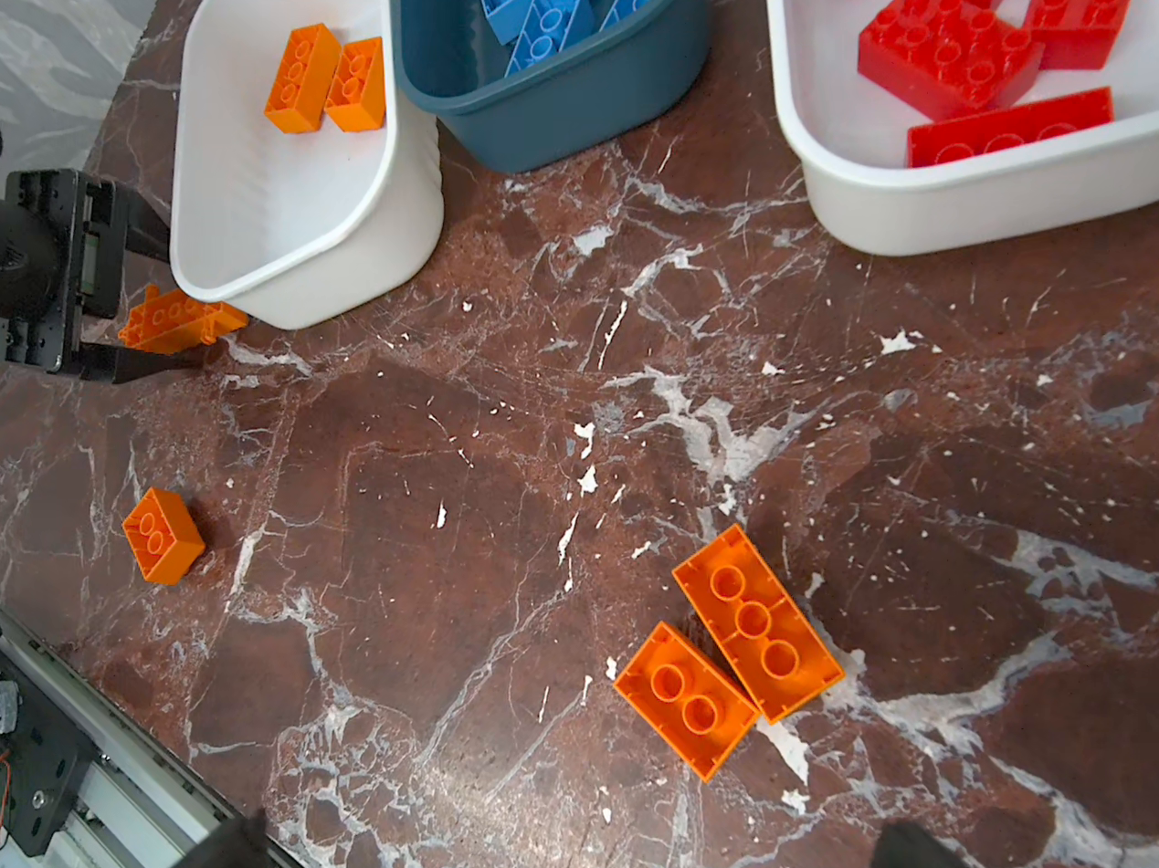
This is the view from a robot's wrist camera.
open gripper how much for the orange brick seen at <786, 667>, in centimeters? 3.2 cm
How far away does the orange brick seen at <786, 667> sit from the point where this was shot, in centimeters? 22.8 cm
